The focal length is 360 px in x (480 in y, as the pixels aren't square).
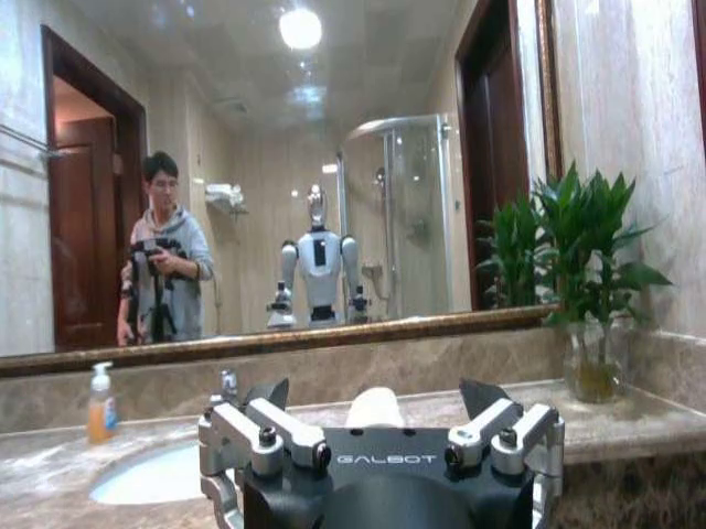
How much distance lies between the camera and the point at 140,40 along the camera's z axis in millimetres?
1944

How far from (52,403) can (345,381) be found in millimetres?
669

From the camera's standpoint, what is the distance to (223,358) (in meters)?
0.849

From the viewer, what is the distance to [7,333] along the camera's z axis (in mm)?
1303

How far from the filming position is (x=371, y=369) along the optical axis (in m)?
0.843

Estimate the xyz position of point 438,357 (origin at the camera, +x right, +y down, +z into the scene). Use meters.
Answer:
(0.187, 0.153, 0.814)

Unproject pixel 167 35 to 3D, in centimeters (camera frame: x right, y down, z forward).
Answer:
(-99.2, -91.3, 187.2)

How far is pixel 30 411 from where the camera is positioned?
2.660 feet

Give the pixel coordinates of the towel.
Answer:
[375, 410]

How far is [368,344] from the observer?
33.43 inches

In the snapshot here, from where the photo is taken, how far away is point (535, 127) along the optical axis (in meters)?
0.895

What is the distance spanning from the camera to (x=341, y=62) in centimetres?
99.3
